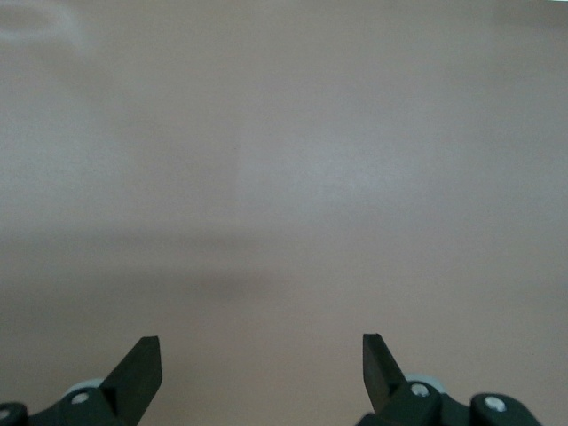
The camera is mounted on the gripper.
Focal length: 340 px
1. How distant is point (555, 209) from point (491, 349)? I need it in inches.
11 in
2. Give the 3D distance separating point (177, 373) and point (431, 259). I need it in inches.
20 in
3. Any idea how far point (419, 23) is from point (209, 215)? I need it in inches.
20 in
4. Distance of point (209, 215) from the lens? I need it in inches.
24 in
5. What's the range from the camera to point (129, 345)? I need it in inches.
24 in
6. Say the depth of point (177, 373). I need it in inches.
24 in
